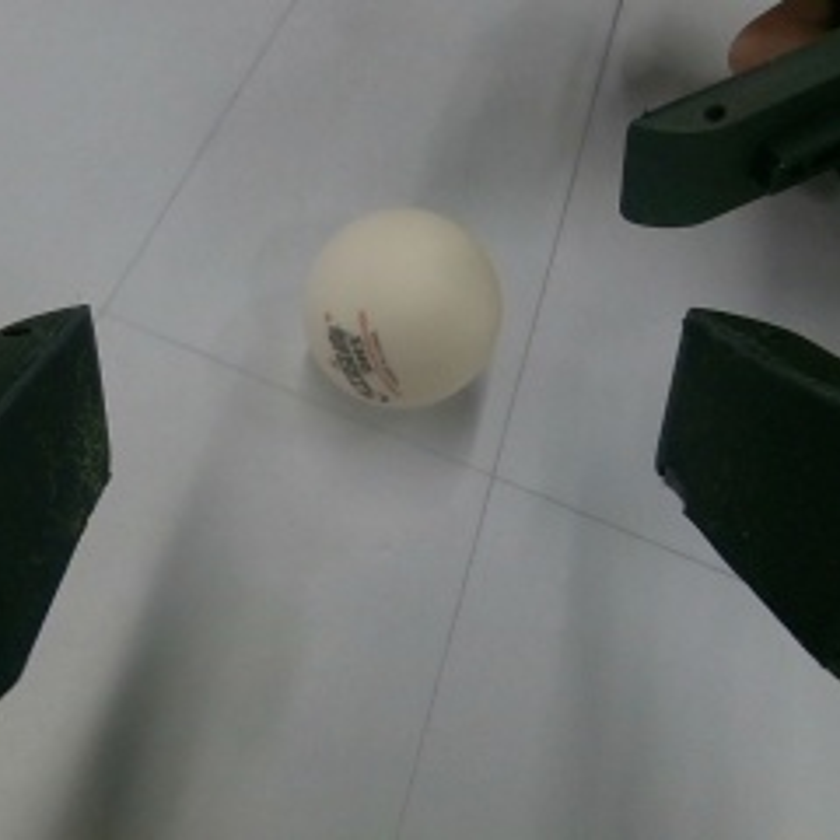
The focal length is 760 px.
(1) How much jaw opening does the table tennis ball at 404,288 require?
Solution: 3.7 centimeters
